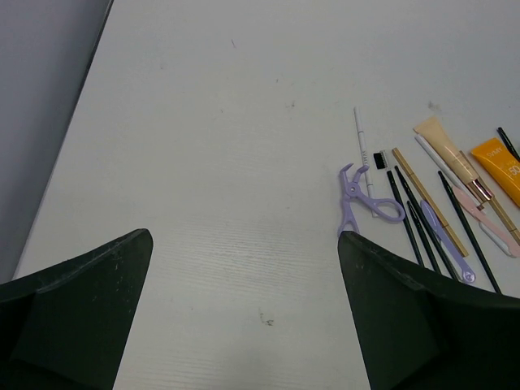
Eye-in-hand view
**In a straight line, how far is the beige tube at <431, 129> from the fingertips? (Unit: cm)**
35.6 cm

**Report fingertip-to-white pencil at <356, 111> range. (Unit: cm)**
32.8 cm

